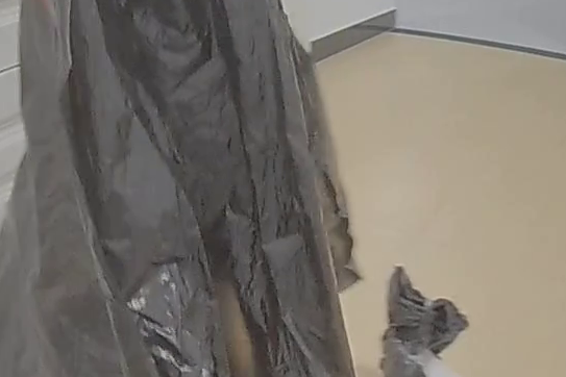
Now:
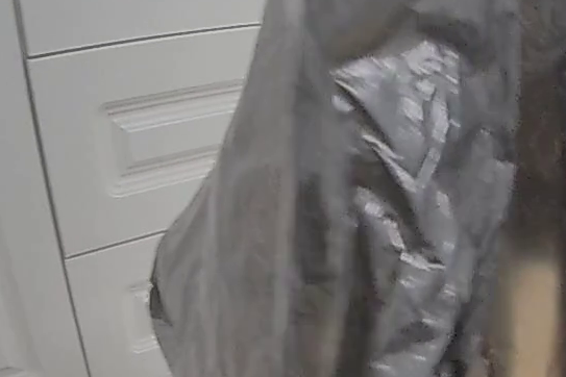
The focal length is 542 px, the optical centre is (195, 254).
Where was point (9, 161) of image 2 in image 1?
out of view
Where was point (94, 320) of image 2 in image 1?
out of view
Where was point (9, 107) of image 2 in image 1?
out of view
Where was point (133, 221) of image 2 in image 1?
out of view
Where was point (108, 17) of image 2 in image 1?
out of view
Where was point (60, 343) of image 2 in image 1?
out of view
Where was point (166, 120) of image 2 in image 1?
out of view
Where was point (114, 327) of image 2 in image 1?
out of view
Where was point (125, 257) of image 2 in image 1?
out of view
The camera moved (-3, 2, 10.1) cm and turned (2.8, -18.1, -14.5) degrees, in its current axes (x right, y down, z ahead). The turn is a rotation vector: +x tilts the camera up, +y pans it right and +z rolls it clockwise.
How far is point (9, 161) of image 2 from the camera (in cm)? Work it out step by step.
Match in image 1: out of view, so can't triangulate
Depth by eye ≈ 43.3 cm
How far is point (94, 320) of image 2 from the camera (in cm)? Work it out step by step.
Match in image 1: out of view, so can't triangulate
Depth by eye ≈ 53.8 cm
